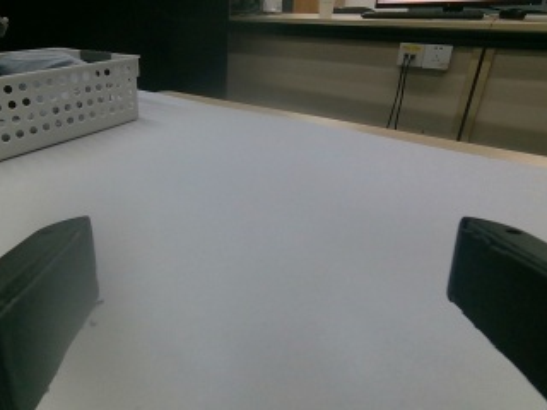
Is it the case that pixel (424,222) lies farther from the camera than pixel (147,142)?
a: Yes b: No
b

